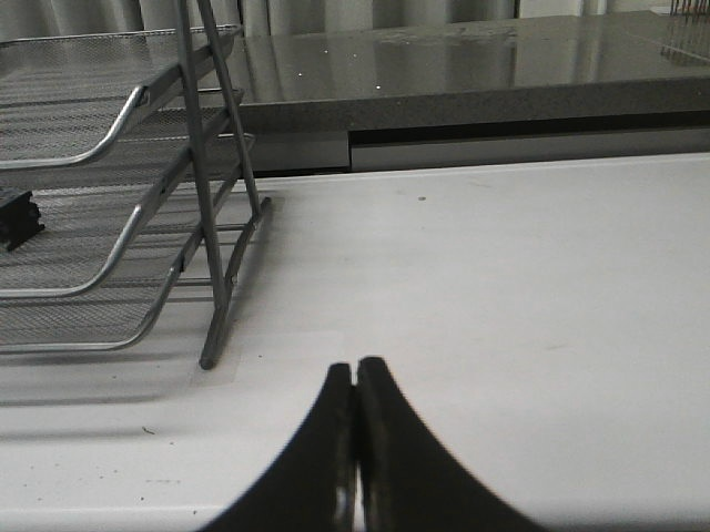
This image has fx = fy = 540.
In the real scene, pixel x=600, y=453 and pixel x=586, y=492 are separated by 1.1 in, point to point.
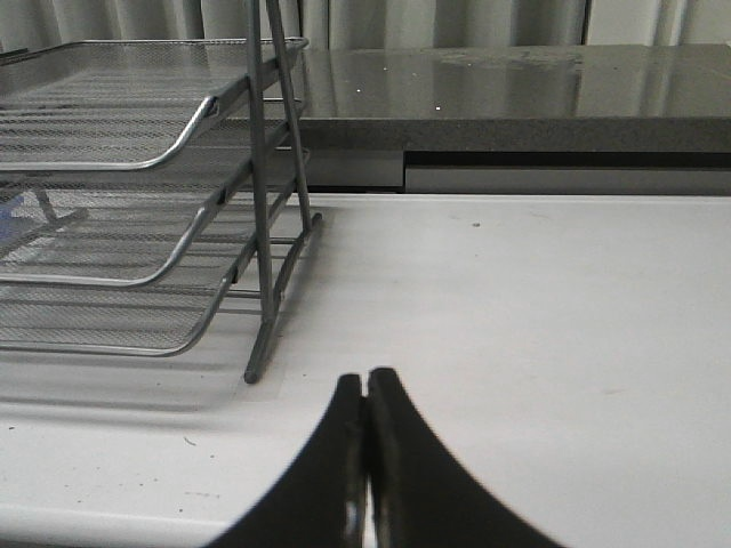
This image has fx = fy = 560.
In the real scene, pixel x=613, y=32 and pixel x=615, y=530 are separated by 42.8 in, point to point.
